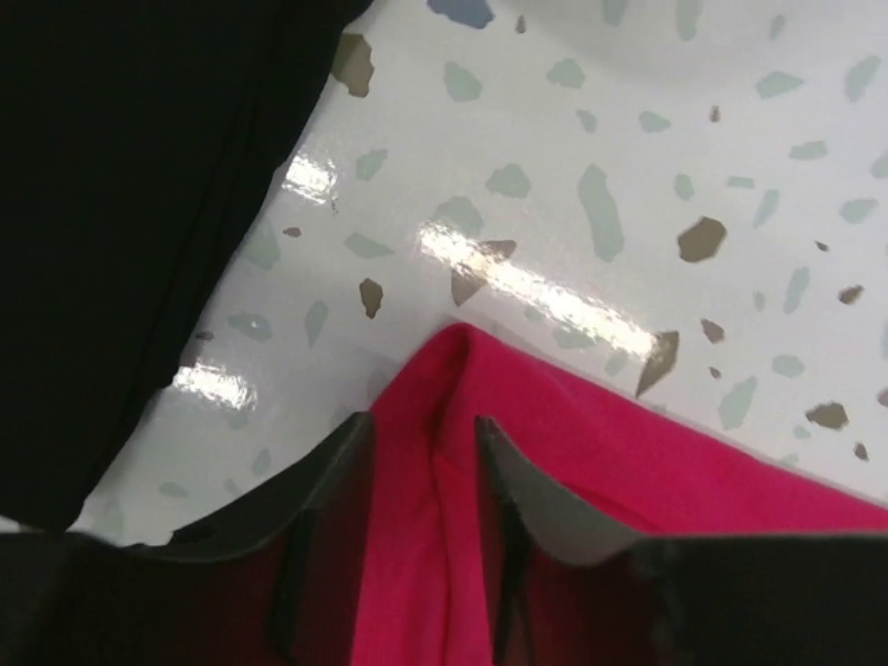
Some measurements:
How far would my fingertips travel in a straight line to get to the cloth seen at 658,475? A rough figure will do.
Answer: Roughly 9 centimetres
